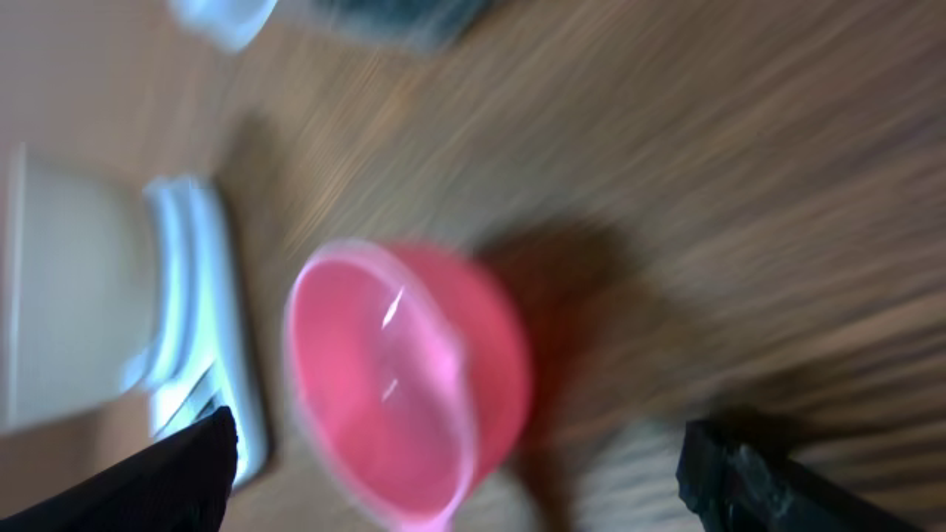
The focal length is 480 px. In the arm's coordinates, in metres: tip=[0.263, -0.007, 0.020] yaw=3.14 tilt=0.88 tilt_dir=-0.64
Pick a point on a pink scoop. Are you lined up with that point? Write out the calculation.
Pink scoop: at (408, 367)
Going straight down, the gripper lands at: (496, 431)
Offset right in the picture ≈ -0.053 m
Offset up in the picture ≈ 0.005 m
Picture right, in the arm's axes = (cos(yaw), sin(yaw)) = (cos(3.14), sin(3.14)) = (-1.000, 0.002)
Picture up, in the arm's axes = (-sin(yaw), cos(yaw)) = (-0.002, -1.000)
Move = offset right × picture right + offset up × picture up = -0.053 × (-1.000, 0.002) + 0.005 × (-0.002, -1.000) = (0.053, -0.005) m
Goal = tip + move = (0.263, -0.007) + (0.053, -0.005) = (0.316, -0.012) m
Length of the move = √(0.053² + (-0.005)²) = 0.053 m
Lined up (within 0.02 m)? 0.053 ≥ 0.02, so no
